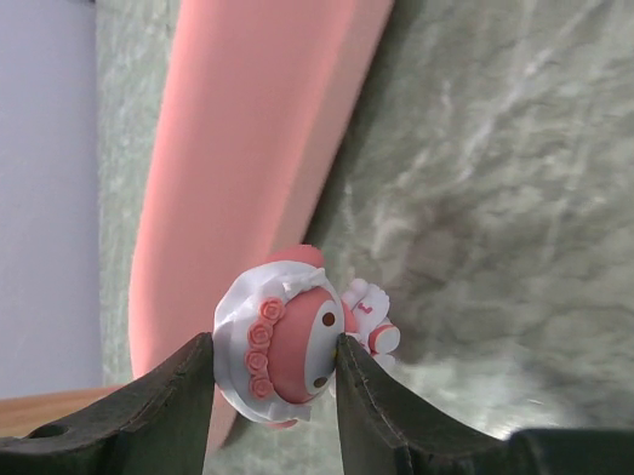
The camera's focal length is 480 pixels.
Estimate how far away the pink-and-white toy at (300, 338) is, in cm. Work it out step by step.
Physical size ~ 4.1 cm
Endpoints: (255, 268), (328, 380)
Size in pixels = sqrt((328 - 255)**2 + (380 - 268)**2) = 134 px
Depth = focal length * physical size / size in pixels = 480 * 4.1 / 134 = 14.7 cm
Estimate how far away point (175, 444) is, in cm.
8.8
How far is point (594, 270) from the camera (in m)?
0.127
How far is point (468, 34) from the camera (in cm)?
15.9
